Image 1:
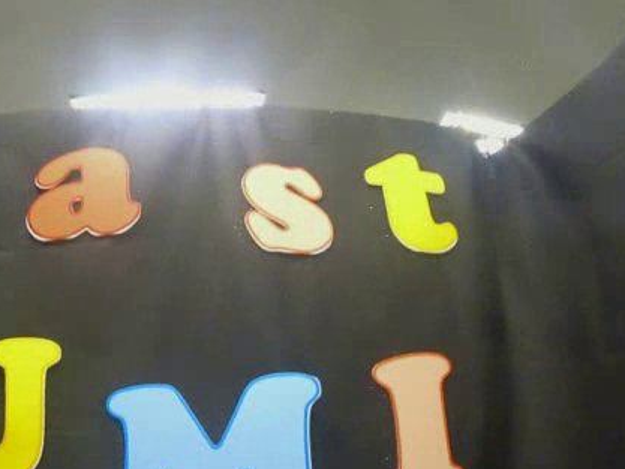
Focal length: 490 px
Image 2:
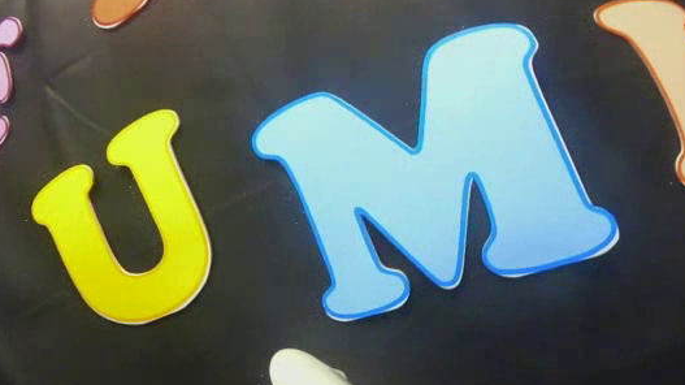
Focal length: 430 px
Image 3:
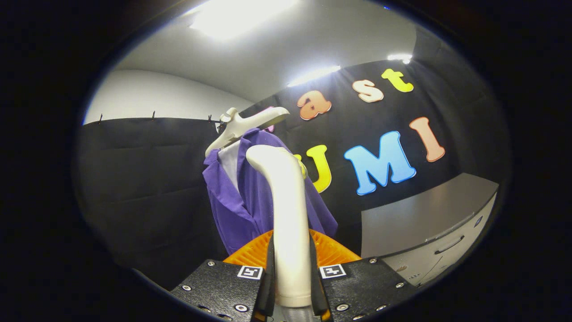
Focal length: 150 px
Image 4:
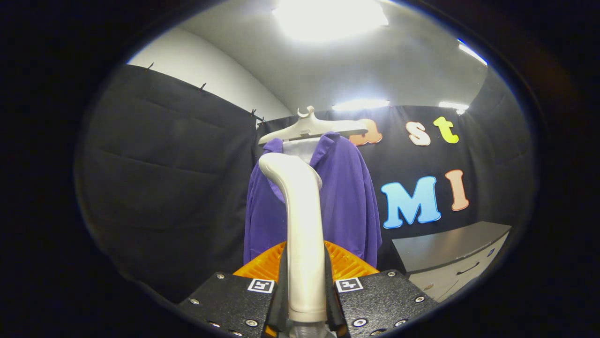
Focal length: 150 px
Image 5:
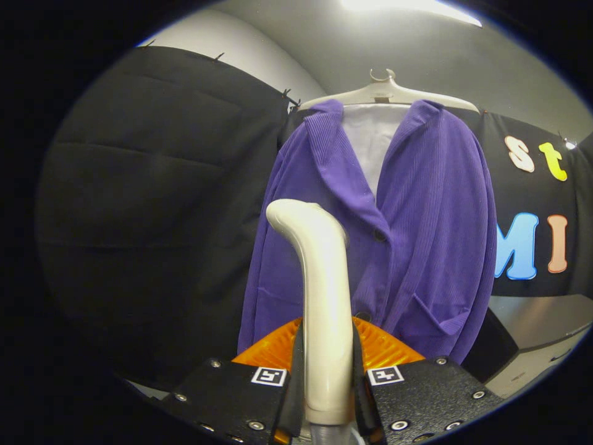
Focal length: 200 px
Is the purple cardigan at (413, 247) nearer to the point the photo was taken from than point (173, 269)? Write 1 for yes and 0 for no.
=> 1
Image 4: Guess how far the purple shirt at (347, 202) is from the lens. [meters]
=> 0.3
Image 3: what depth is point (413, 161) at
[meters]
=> 0.6
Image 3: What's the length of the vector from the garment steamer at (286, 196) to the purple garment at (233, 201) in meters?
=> 0.3
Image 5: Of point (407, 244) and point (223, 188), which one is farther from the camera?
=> point (223, 188)
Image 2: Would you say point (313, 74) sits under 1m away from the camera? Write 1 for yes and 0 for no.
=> 1
